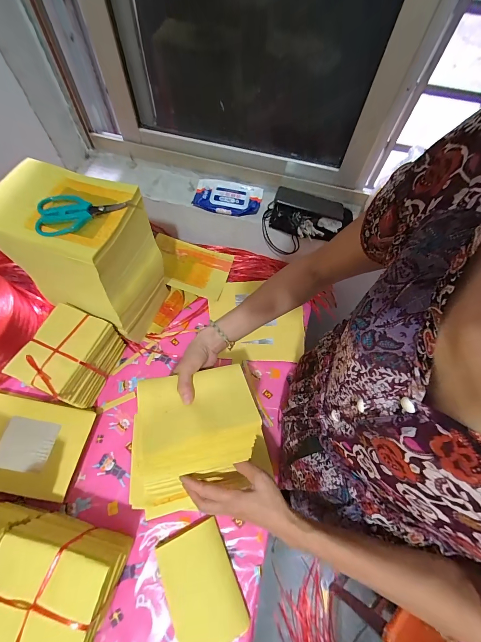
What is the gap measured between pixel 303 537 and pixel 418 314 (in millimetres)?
313

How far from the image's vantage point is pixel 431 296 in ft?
0.724

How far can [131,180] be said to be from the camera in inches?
29.75

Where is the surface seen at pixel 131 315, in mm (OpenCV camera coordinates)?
(-227, -13, 577)

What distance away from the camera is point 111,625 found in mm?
458

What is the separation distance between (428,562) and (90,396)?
61.5 cm

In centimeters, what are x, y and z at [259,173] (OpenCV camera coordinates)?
(4.6, -36.5, 69.2)

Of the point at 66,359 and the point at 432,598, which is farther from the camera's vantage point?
the point at 66,359

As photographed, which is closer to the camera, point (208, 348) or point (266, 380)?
point (208, 348)

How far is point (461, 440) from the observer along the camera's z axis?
7.67 inches

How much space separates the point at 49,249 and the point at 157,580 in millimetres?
596

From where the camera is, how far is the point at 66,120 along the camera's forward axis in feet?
2.384

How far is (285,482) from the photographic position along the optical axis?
54.2 centimetres

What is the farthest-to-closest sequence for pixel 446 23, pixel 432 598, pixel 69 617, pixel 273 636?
pixel 273 636, pixel 446 23, pixel 69 617, pixel 432 598

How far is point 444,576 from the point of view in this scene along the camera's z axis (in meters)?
0.297

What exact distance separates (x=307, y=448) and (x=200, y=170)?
0.695 metres

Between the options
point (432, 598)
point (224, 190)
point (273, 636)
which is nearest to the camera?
point (432, 598)

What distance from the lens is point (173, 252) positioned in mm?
780

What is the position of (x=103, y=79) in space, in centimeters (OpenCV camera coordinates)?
(-38.9, -68.6, 78.8)

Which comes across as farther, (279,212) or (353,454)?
(279,212)

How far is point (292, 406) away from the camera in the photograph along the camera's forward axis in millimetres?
490

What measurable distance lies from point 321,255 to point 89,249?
1.192 ft

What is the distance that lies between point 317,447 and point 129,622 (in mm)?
442
